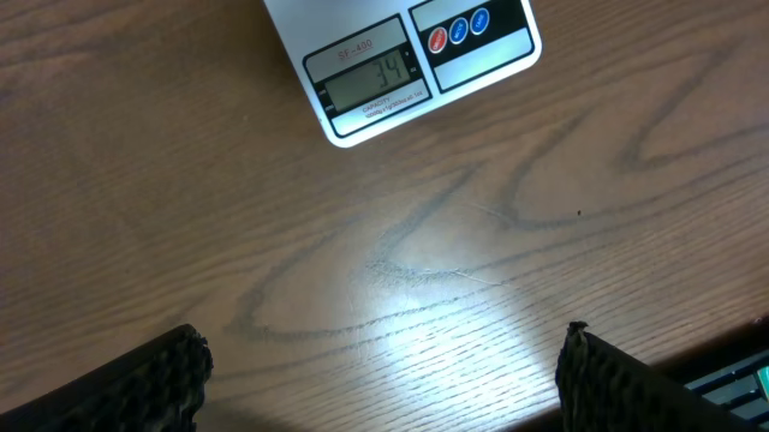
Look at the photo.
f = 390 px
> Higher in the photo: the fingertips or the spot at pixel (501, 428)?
the fingertips
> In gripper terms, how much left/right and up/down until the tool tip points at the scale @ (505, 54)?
right: 7.6 centimetres, up: 5.6 centimetres
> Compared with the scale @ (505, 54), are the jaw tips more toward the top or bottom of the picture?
bottom
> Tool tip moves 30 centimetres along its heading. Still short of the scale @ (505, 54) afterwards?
no
